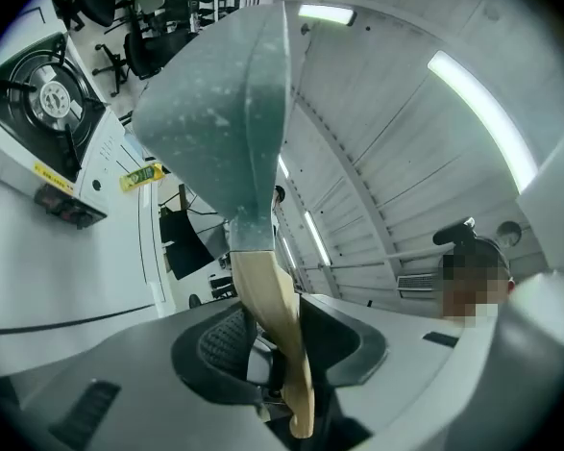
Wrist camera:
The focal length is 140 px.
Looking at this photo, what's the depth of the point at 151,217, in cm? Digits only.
45.8
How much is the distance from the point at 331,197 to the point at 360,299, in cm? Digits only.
223.1
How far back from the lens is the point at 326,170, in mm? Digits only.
2619
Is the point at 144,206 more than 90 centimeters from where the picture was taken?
no
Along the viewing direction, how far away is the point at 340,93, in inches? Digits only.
62.4
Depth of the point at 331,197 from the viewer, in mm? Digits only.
2764
